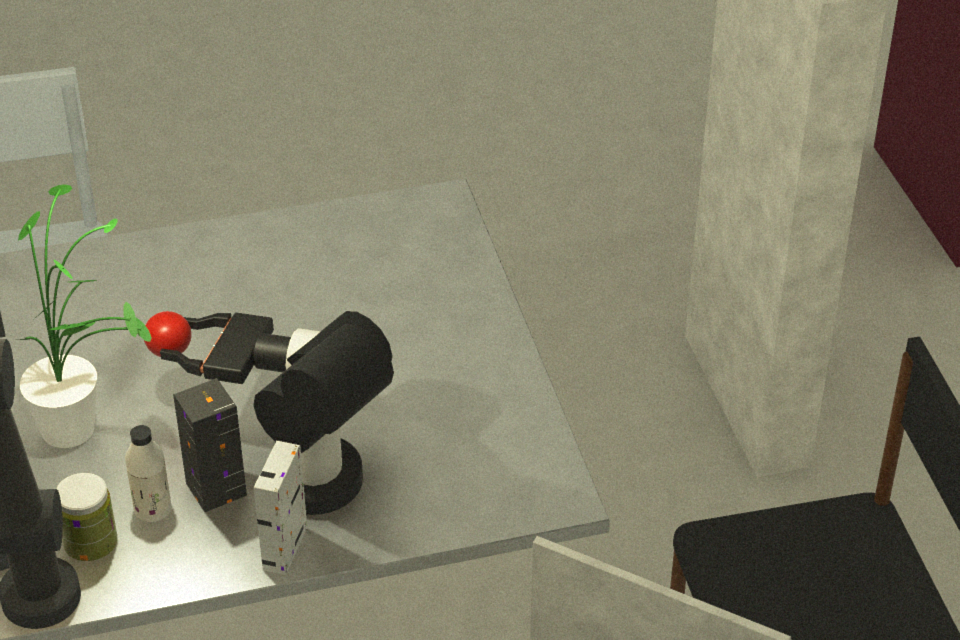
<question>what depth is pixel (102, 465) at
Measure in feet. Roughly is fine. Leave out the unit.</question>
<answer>10</answer>
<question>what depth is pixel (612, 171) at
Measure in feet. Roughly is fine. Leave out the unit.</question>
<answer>17</answer>
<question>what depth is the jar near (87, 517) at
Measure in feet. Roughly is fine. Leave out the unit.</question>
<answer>9</answer>
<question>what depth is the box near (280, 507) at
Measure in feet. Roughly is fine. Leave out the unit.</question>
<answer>9</answer>
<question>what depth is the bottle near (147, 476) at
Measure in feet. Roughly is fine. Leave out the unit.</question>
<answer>9</answer>
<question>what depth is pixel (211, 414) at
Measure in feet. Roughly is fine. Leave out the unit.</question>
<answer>9</answer>
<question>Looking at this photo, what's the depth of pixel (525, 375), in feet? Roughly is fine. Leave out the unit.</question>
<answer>10</answer>
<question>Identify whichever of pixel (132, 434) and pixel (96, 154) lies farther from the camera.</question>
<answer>pixel (96, 154)</answer>
